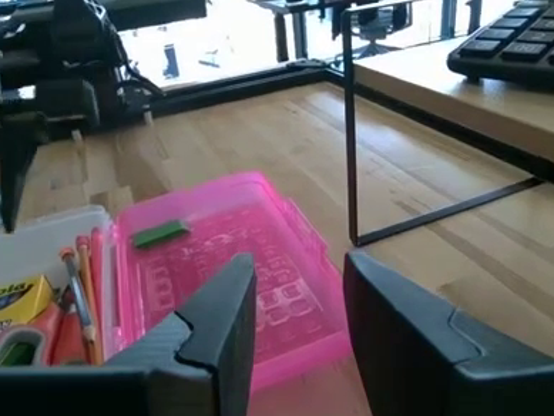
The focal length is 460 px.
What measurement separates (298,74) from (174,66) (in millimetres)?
2585

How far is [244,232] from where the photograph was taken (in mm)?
400

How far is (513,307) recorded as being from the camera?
0.30 m

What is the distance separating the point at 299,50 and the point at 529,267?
301.6 centimetres

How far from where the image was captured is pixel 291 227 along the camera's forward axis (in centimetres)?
35.7

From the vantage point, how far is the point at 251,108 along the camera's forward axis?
0.71 meters

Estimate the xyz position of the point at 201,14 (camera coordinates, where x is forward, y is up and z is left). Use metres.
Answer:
(1.128, 0.482, 0.188)

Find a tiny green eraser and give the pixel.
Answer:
(160,232)

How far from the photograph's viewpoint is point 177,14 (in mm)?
1097

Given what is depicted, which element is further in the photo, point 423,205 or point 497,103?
point 423,205

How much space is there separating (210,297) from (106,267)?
0.27 meters

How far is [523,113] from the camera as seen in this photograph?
0.659 ft

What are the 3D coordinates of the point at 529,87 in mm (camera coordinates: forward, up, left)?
(227, 59, -123)

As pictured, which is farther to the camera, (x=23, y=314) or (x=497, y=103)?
(x=23, y=314)

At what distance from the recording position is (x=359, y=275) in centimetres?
9.3

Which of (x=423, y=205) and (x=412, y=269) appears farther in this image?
(x=423, y=205)

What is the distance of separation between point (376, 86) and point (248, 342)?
0.767 ft

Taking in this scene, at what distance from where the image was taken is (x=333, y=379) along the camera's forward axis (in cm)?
26.9
